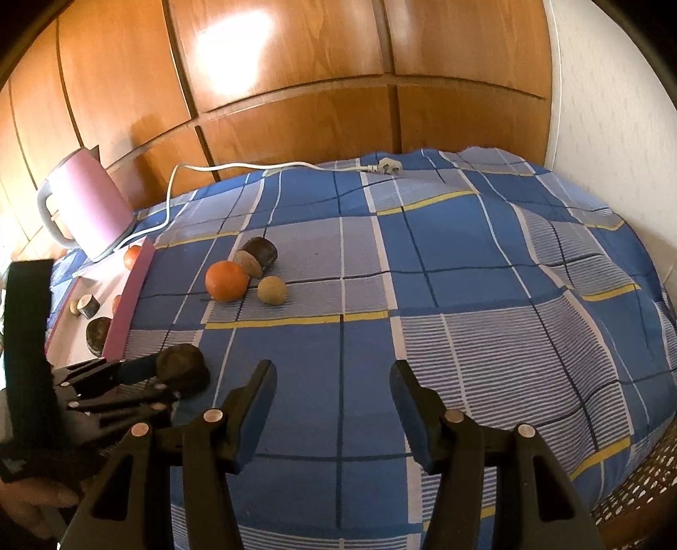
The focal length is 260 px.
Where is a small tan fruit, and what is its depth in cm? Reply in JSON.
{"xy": [243, 258], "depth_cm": 24.1}
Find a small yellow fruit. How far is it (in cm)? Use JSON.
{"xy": [271, 291], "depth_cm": 21.5}
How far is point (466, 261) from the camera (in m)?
0.227
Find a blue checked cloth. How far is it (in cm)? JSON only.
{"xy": [520, 298], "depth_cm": 18.6}
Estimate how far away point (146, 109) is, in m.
0.340
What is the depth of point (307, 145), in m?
0.446
